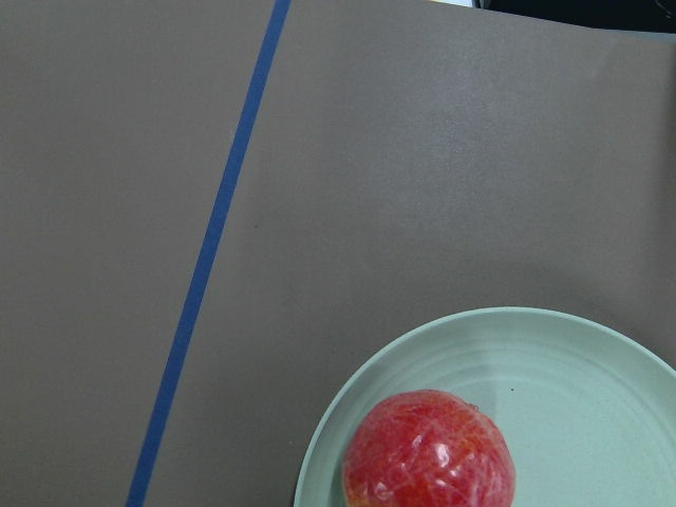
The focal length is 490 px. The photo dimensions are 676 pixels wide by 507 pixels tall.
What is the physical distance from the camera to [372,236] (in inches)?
11.83

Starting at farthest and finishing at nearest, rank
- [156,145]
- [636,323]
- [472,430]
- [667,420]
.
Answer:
1. [156,145]
2. [636,323]
3. [667,420]
4. [472,430]

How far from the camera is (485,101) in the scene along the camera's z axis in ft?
1.017

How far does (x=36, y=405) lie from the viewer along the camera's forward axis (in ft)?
0.972

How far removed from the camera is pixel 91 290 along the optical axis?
1.003 feet

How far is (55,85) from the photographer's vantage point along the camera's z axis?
0.330 meters

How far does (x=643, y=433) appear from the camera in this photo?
0.263m

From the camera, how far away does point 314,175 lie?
0.309m

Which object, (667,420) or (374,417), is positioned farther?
(667,420)

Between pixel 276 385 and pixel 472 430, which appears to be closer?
pixel 472 430

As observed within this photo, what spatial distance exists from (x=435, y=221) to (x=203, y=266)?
0.147 m

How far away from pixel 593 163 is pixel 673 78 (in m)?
0.077

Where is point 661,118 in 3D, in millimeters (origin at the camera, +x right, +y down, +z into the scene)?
(201, -83, 301)

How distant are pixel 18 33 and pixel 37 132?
0.078 metres

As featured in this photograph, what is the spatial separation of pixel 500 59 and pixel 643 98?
9.2 cm

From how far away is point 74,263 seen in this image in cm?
30.9

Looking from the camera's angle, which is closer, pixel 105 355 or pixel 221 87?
pixel 105 355

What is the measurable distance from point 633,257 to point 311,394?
0.680 feet

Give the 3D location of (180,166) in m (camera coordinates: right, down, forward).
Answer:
(-0.102, -0.055, 0.315)

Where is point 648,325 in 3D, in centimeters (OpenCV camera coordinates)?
(18.0, 4.3, 28.2)

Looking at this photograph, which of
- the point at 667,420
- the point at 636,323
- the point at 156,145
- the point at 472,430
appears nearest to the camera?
the point at 472,430

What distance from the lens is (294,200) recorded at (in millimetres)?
307

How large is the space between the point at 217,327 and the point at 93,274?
87mm
